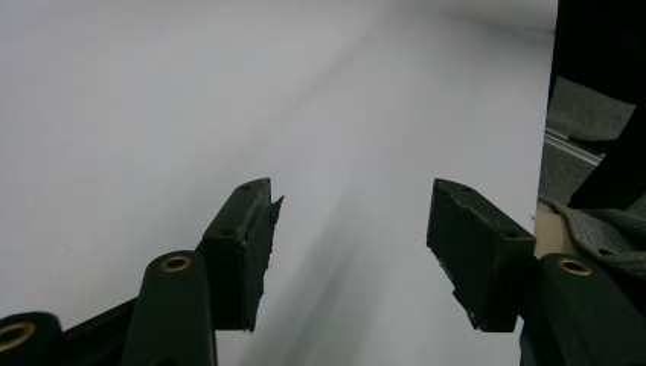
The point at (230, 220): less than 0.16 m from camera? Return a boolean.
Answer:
True
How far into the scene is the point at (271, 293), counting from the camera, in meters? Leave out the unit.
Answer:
0.158
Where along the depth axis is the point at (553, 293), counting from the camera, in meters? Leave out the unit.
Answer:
0.061
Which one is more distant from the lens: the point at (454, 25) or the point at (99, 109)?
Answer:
point at (454, 25)
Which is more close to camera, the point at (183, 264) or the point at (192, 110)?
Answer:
point at (183, 264)
